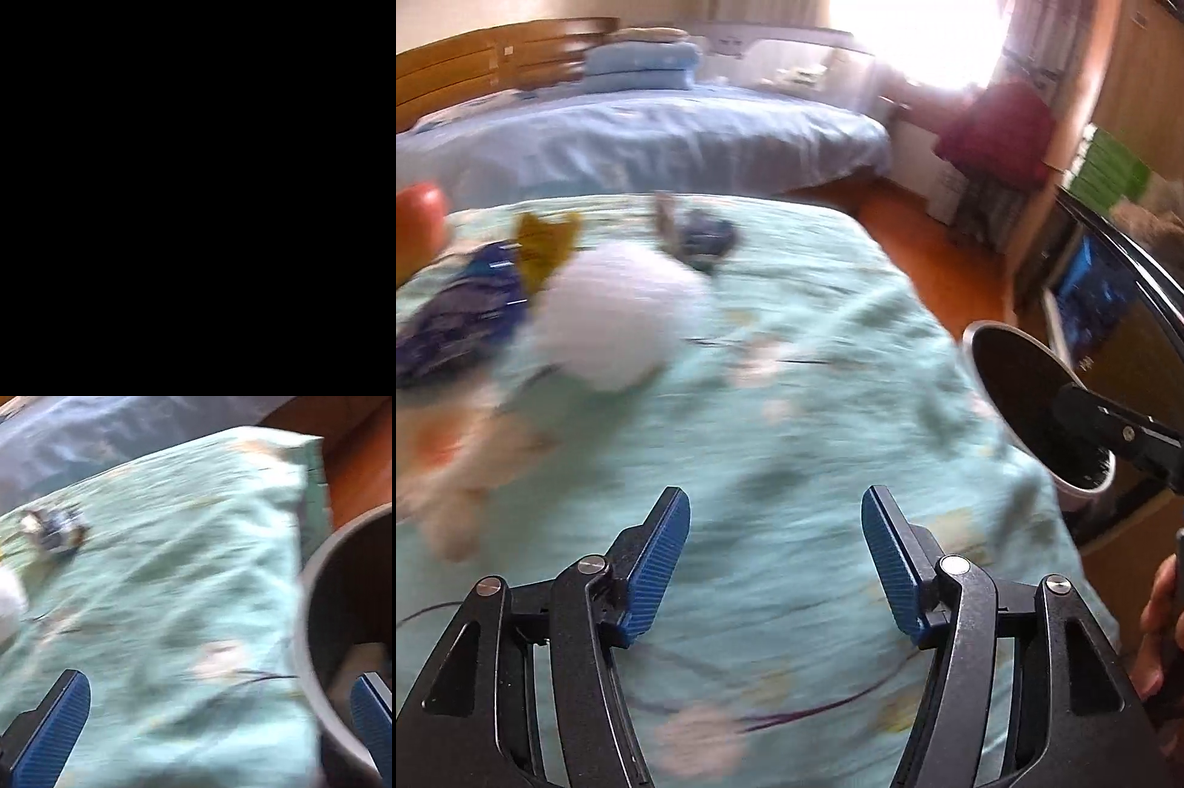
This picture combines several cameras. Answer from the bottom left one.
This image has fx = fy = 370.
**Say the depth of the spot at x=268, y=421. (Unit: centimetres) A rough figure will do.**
About 80 centimetres from the camera.

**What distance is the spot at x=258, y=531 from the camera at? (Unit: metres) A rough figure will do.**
Approximately 0.25 metres.

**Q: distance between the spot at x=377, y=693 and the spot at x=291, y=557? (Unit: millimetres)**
169 millimetres or so.

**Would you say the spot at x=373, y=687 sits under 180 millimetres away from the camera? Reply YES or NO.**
YES

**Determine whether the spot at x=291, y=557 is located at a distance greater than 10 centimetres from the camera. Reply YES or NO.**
YES

